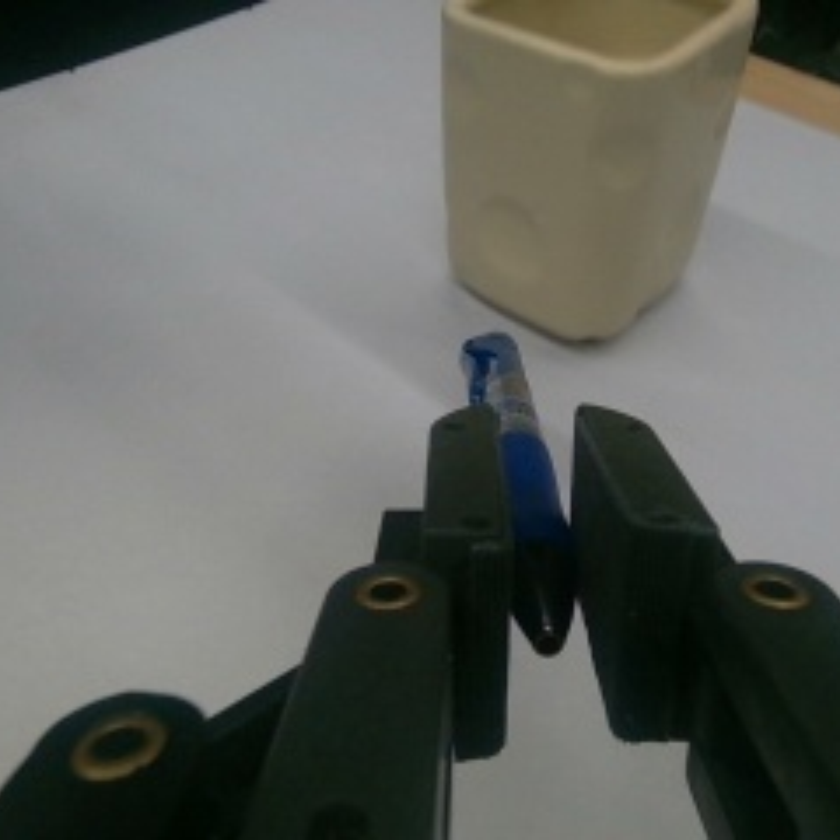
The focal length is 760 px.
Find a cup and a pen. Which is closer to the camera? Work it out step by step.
Cup: pixel (589, 82), depth ≈ 21.1 cm
Pen: pixel (547, 537), depth ≈ 9.6 cm
Comparison: 9.6 < 21.1
Closer to the camera: pen
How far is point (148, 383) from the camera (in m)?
0.278
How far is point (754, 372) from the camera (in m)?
0.282
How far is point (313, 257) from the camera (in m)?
0.327
